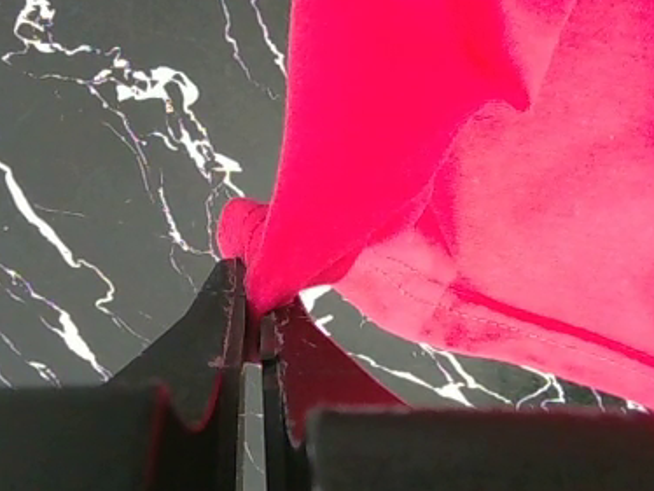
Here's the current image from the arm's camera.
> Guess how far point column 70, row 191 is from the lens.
Roughly 25.9 centimetres.
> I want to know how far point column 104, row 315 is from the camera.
Roughly 29.6 centimetres.
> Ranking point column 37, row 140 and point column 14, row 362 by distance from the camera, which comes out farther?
Point column 14, row 362.
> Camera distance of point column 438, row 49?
Roughly 17.1 centimetres.
